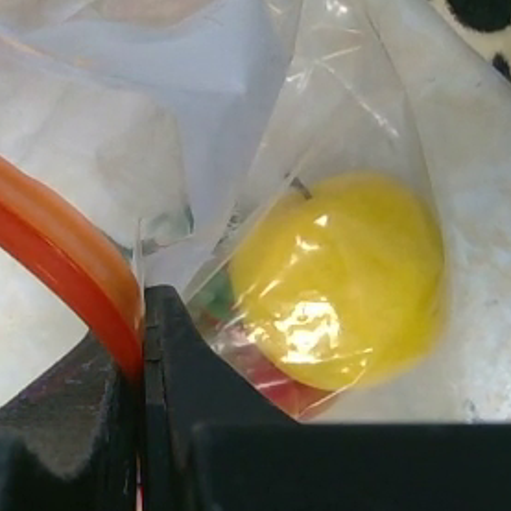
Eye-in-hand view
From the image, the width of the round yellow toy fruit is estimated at 80 millimeters.
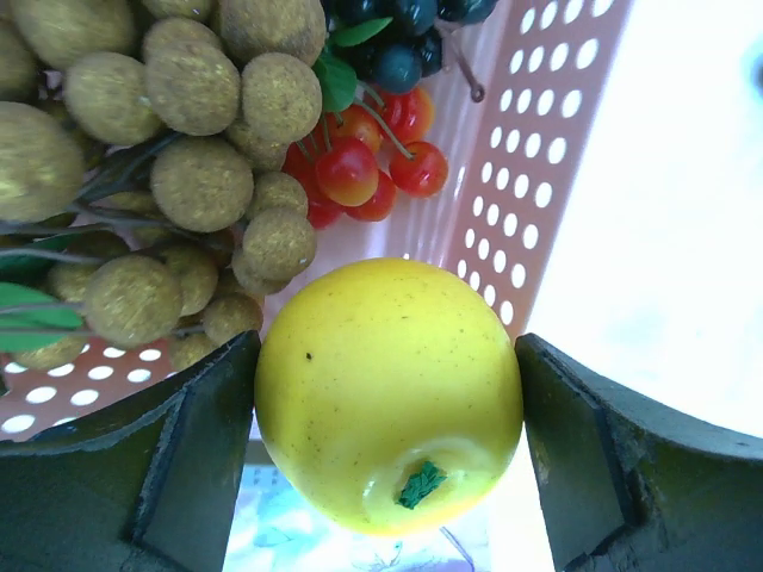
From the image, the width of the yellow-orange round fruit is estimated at 67 millimeters.
